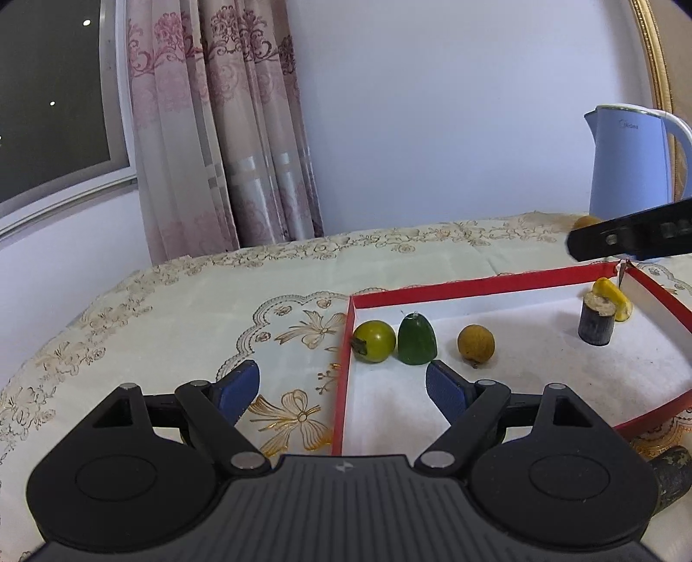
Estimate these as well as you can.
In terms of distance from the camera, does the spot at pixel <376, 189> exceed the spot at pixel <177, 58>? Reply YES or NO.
YES
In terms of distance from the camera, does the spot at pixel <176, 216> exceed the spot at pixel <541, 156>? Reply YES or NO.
NO
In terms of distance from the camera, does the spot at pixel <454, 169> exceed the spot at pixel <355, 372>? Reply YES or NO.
YES
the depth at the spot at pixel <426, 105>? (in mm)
1011 mm
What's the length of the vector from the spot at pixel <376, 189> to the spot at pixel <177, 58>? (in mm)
864 mm
